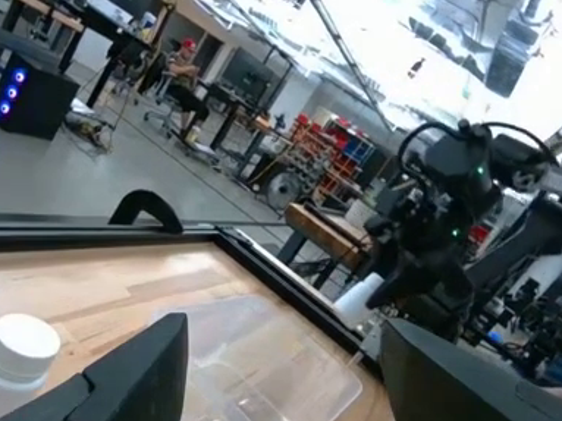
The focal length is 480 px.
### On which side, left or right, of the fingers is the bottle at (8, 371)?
left

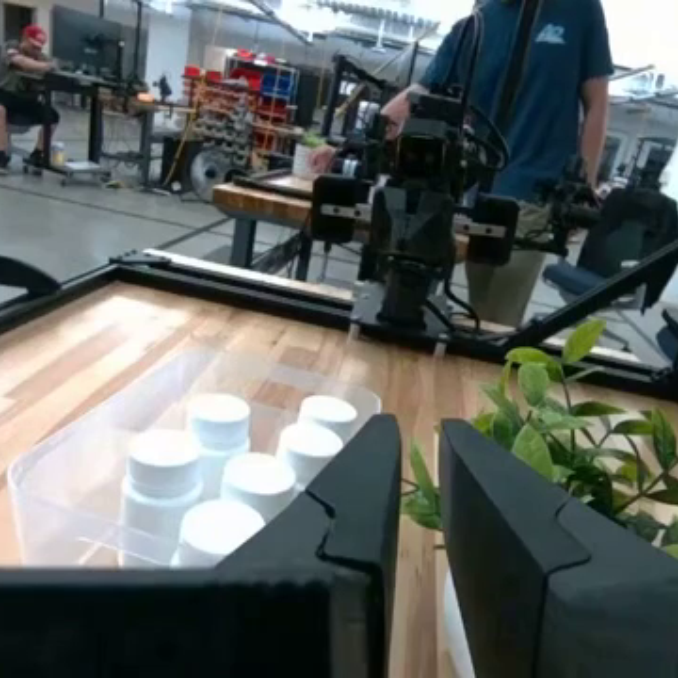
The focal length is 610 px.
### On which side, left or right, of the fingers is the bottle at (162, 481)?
left

